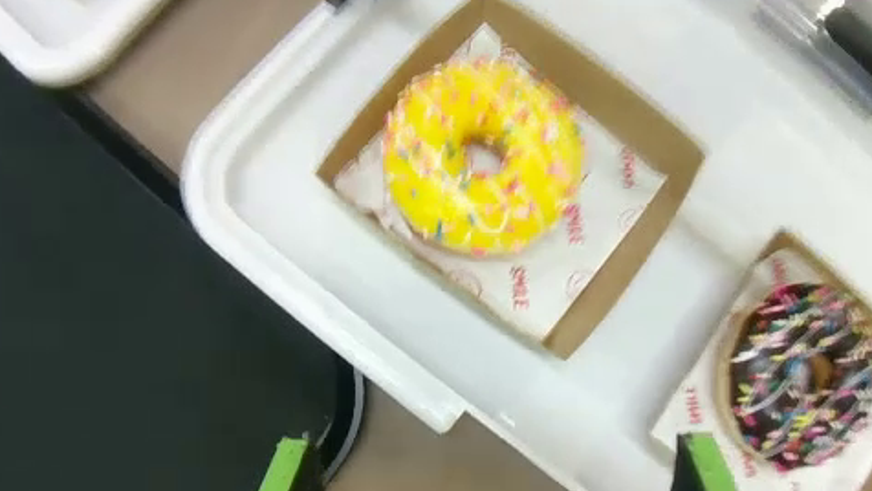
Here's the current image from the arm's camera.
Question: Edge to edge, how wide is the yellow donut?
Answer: 90 millimetres, roughly.

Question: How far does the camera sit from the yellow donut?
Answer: Maybe 298 millimetres.

